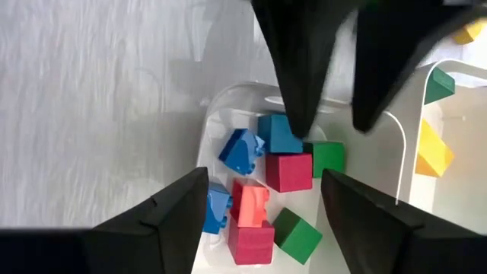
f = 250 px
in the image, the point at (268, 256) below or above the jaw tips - below
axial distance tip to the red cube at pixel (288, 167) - 8.2 cm
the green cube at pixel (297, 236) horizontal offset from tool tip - right: 3.5 cm
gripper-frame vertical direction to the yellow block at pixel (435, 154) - down
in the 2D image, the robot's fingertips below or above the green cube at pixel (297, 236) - above
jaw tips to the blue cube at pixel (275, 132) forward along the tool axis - 9.4 cm
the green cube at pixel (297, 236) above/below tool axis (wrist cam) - down: 9.5 cm
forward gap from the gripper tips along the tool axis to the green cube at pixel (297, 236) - 6.8 cm
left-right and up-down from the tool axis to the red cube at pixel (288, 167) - right: 2.5 cm, down: 3.7 cm
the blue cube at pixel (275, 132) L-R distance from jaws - right: 1.5 cm
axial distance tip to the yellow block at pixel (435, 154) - 12.5 cm
